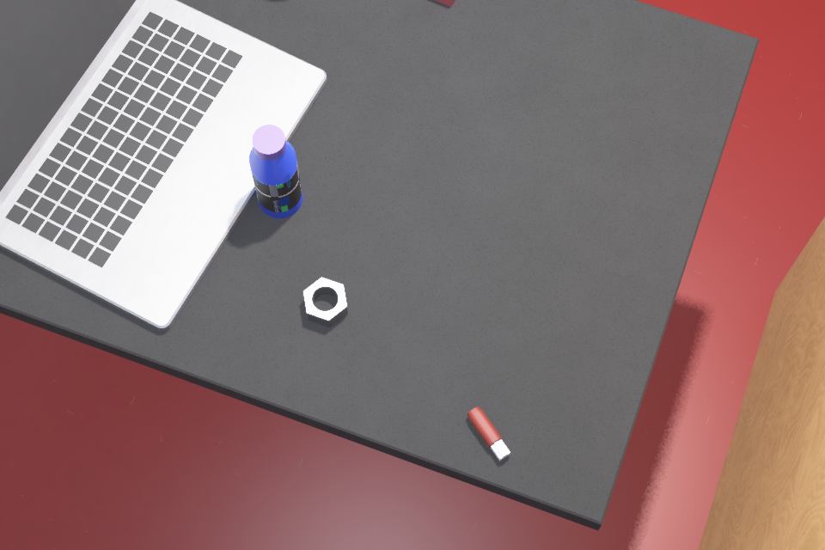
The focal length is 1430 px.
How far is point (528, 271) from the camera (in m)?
1.37
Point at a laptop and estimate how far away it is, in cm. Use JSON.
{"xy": [133, 142], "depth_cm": 141.1}
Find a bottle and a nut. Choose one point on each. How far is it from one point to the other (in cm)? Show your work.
Bottle: pixel (275, 173), depth ≈ 130.7 cm
Nut: pixel (321, 290), depth ≈ 135.4 cm
Difference across the image ≈ 11.5 cm
Depth difference = 135.4 − 130.7 = 4.7 cm
Total distance = √(difference across the image² + depth difference²) = √(11.5² + 4.7²) = 12.4 cm
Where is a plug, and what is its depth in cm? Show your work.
Position in the image: (488, 432)
Edges: (472, 410), (505, 456)
Span in pixels = √((505 − 472)² + (456 − 410)²) = 57 px
Actual span ≈ 5.2 cm
Distance from the camera = focal length × actual span / span in pixels = 1430 × 5.2 / 57 = 130.5 cm
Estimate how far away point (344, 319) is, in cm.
135.6
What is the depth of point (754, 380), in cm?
190.2
